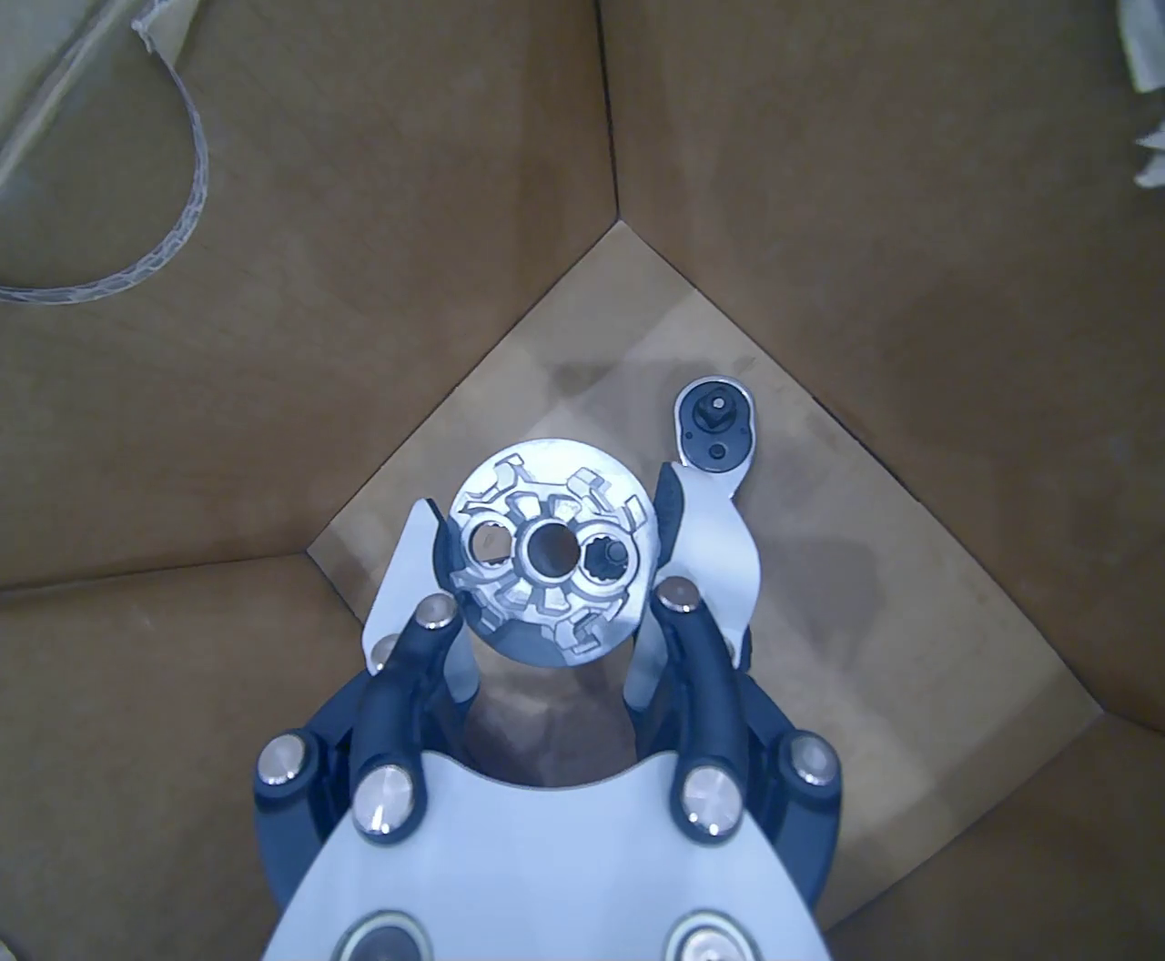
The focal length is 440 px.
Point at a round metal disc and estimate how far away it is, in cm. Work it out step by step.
Location: (547, 563)
Edges: (552, 438), (556, 666)
Apparent span = √((556 - 552)² + (666 - 438)²) = 228 px
True span ≈ 5.6 cm
Distance from the camera = focal length · true span / apparent span = 440 · 5.6 / 228 = 10.8 cm
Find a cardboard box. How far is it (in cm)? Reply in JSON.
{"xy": [275, 364], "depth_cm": 12.0}
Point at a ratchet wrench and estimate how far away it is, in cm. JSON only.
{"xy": [714, 425], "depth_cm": 16.3}
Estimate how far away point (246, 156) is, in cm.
7.6
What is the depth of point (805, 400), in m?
0.174
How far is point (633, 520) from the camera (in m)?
0.109
